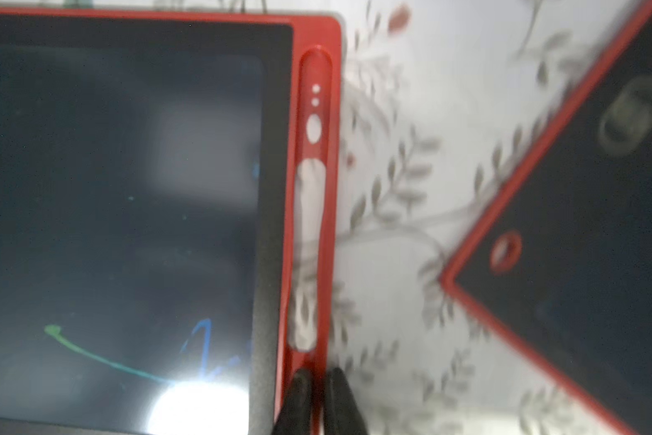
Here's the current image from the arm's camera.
In the plane perpendicular to the gripper's axis, the tool must move to align with the red-framed writing tablet located at x=108, y=197 by 7 centimeters left and 5 centimeters up.
The gripper's remaining advance to be level with the red-framed writing tablet located at x=108, y=197 is 2 centimeters.
